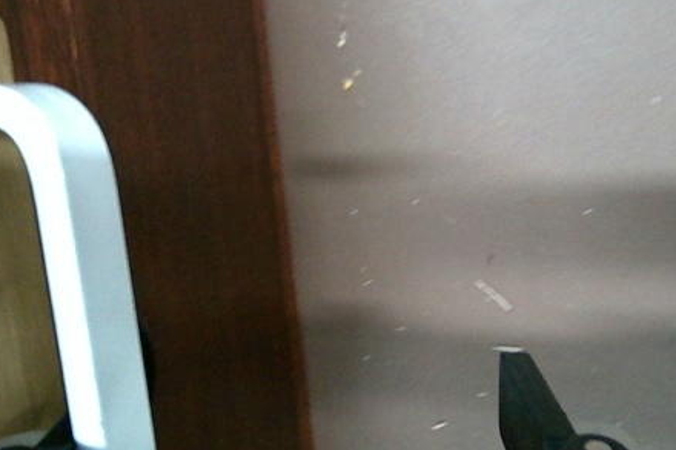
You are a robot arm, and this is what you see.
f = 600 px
What's the horizontal offset of the handle at <72, 268> from the tool tip in this view? Left: 1.7 inches.
What is the depth value of the handle at <72, 268>? Roughly 4.3 inches.
